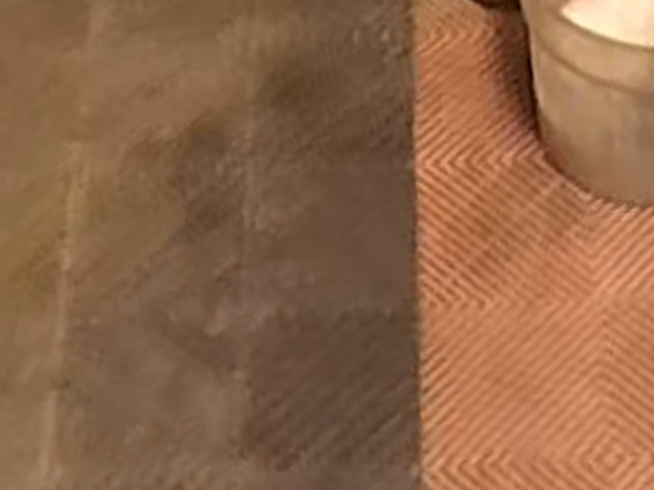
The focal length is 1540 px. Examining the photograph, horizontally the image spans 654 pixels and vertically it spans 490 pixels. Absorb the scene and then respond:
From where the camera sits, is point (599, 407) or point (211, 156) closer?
point (599, 407)

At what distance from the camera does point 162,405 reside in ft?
5.636

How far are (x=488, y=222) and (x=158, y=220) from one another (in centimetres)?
38.9

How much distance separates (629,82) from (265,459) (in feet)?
1.822

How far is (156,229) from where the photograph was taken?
1841mm

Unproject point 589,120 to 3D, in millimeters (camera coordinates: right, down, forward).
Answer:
(278, -133, 1639)

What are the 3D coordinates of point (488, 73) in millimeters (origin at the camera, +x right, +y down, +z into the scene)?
(197, -208, 1888)

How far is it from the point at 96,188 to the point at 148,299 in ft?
0.573

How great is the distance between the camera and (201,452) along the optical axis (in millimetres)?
1677

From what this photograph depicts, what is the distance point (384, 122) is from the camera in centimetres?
186.8

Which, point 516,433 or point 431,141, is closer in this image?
point 516,433

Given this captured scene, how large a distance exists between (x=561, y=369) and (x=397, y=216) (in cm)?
26.1

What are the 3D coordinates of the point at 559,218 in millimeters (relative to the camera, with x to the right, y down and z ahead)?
(270, -31, 1788)

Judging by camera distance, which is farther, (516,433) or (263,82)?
(263,82)

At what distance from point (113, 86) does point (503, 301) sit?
578 mm

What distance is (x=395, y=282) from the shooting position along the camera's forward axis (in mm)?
1746

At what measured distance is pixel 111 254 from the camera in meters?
1.837

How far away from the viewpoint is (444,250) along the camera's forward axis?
176.0 cm

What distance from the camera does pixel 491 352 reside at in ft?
5.602

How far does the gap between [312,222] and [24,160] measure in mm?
381

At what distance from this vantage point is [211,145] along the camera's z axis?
6.206 feet
